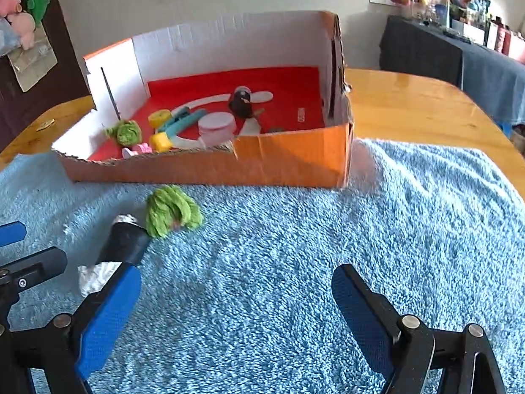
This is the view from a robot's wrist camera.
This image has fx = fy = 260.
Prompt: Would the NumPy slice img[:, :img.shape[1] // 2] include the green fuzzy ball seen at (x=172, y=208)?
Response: Yes.

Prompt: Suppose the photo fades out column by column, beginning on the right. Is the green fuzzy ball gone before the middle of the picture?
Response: No.

